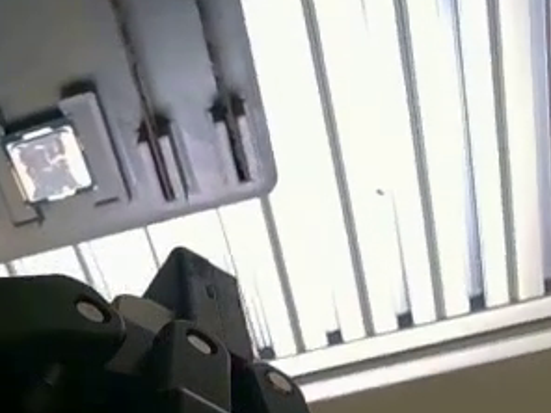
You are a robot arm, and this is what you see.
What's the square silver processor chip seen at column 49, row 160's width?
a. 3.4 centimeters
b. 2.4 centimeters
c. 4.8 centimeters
a. 3.4 centimeters
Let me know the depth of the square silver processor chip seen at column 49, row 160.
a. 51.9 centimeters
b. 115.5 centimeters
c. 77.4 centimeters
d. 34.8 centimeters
d. 34.8 centimeters
